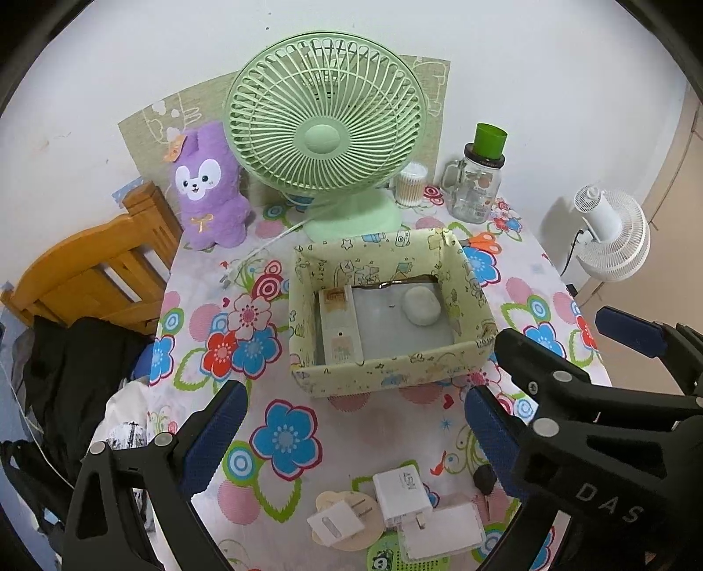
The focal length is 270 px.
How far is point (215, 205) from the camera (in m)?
0.377
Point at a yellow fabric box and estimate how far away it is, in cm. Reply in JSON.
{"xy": [391, 308], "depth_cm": 35.8}
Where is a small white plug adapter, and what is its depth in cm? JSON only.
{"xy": [336, 523], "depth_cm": 20.0}
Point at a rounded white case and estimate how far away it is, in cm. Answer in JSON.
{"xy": [422, 305], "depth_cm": 33.6}
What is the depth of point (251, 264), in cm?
42.1
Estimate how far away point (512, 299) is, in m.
0.368
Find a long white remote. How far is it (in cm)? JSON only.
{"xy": [341, 325], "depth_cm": 32.3}
